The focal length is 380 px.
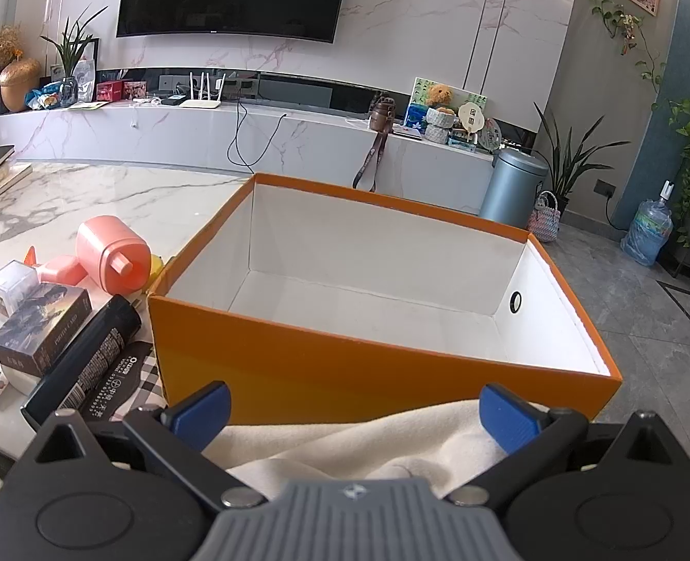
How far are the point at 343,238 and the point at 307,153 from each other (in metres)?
1.485

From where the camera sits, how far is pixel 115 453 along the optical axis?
0.074m

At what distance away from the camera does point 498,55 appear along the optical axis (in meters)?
1.668

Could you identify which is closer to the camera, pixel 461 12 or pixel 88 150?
pixel 461 12

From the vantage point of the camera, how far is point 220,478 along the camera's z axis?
6.1 cm

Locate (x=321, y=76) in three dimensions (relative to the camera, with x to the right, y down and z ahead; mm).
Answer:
(-127, -1049, 1796)

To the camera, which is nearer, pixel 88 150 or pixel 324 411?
pixel 324 411

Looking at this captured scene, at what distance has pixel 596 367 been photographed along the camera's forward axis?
0.229 metres

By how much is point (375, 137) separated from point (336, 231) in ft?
4.806

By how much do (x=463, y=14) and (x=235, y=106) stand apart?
1253 millimetres

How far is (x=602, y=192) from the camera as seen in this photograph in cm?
205.1

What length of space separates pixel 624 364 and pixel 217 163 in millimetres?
1966

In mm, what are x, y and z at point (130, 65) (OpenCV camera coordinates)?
(-1230, -1234, 1712)

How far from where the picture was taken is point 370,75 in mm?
1786

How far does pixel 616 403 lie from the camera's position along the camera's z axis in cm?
91.2

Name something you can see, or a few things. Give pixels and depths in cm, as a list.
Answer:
- card box [39, 327]: 22.6 cm

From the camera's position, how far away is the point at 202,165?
1797 mm
